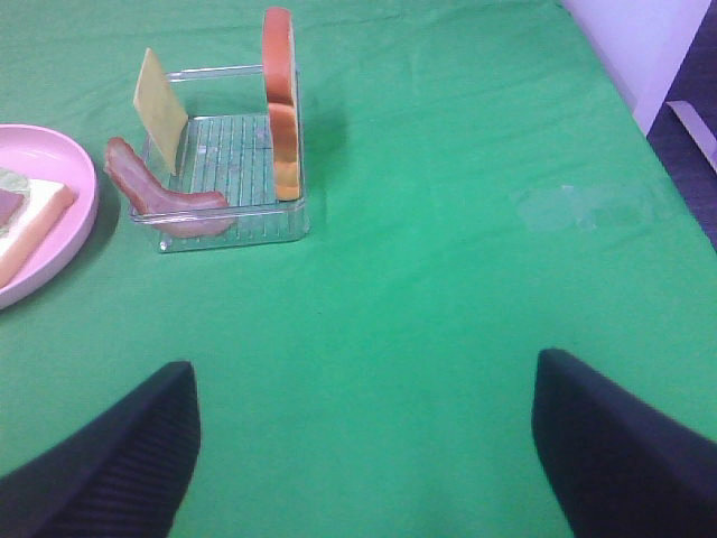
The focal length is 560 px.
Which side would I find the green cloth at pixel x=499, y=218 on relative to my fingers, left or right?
For the green cloth at pixel x=499, y=218, it's right.
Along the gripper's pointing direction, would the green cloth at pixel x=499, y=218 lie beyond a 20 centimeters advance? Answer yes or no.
Yes.
